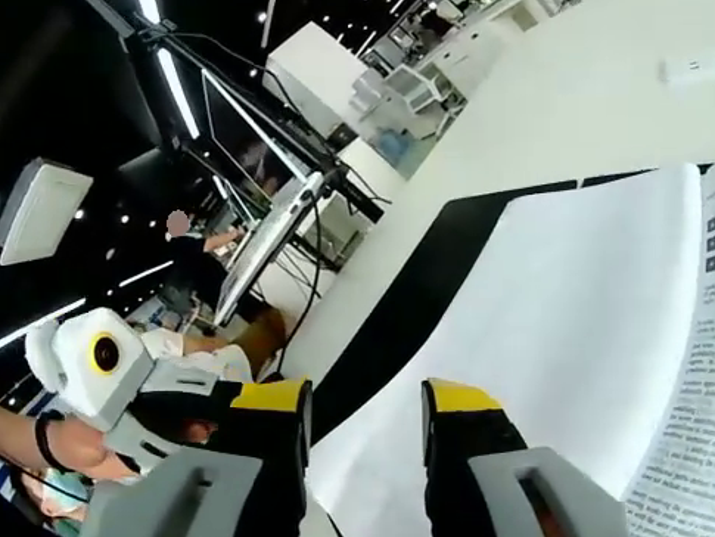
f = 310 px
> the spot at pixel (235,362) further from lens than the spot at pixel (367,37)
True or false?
False.
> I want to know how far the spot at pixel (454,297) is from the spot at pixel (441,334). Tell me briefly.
They're about 0.04 meters apart.
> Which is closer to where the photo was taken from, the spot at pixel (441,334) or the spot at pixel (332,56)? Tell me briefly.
The spot at pixel (441,334).
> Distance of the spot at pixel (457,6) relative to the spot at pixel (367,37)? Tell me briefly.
Around 1.65 meters, point to point.
